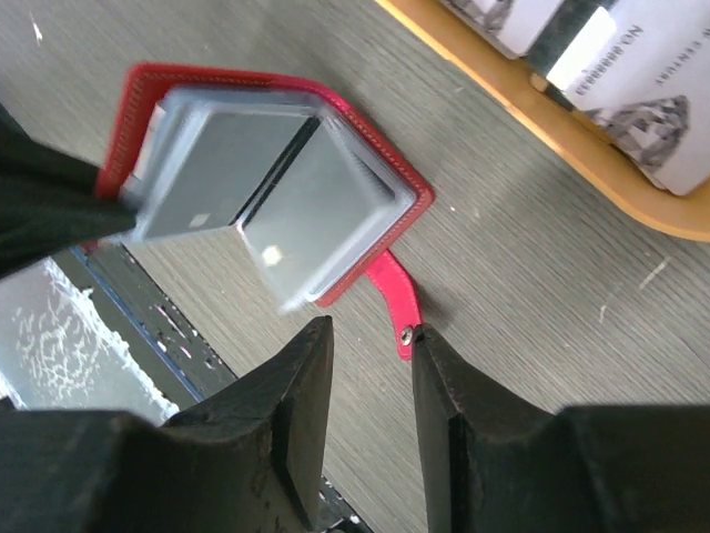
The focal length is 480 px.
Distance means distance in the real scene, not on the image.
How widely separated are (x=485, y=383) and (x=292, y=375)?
1.52 inches

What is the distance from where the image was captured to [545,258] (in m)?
0.20

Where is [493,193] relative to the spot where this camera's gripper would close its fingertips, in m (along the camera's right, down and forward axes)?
(0.055, -0.051, 0.055)

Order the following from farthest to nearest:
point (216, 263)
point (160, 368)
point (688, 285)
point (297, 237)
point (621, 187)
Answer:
1. point (160, 368)
2. point (216, 263)
3. point (297, 237)
4. point (688, 285)
5. point (621, 187)

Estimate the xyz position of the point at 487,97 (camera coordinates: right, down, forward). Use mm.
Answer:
(54, -68, 192)

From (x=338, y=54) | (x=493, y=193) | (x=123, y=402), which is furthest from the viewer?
(x=123, y=402)

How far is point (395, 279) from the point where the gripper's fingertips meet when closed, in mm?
101

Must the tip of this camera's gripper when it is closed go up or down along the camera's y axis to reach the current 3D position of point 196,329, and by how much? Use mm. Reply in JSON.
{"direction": "down", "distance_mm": 29}

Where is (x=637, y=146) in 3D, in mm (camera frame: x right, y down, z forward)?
(94, -40, 154)

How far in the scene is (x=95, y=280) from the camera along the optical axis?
1.444ft

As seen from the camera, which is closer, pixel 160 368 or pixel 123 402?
pixel 160 368

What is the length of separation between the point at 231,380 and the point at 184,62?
0.741ft

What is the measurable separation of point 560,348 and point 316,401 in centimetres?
14.3

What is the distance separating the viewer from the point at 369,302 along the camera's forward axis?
26.6 cm

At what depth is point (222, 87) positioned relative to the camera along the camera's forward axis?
180 mm

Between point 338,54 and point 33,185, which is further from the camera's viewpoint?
point 338,54

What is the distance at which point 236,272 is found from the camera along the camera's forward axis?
326 mm

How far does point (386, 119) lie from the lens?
0.22 m

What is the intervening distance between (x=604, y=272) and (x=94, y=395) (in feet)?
1.79

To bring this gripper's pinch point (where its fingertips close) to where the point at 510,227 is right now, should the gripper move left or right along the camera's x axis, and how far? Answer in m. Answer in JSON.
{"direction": "right", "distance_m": 0.062}

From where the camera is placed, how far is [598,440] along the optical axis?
0.03 metres

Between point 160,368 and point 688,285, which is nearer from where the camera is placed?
point 688,285

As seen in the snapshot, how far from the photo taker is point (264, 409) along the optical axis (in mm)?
81

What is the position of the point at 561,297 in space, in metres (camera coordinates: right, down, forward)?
(0.089, 0.013, 0.201)

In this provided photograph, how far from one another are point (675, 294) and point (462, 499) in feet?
0.52

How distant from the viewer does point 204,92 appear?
0.17m

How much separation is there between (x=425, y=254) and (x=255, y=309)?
0.14m
